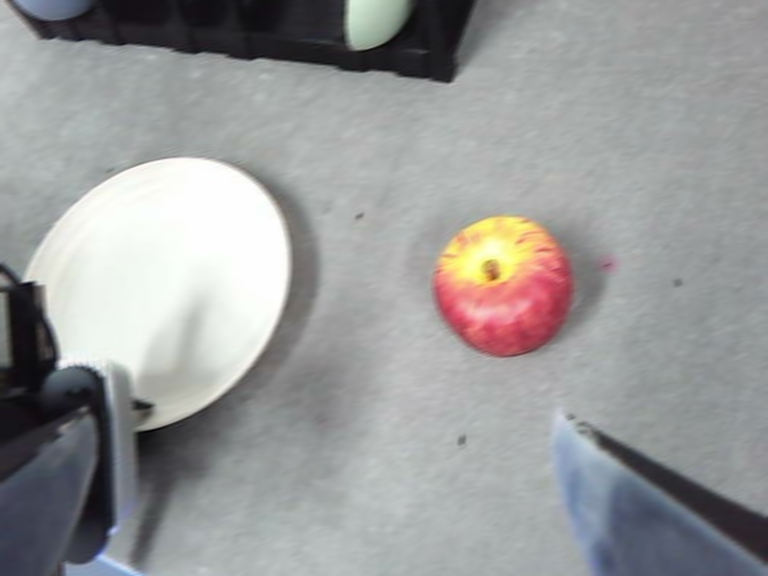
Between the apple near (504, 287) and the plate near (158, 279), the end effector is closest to the apple.
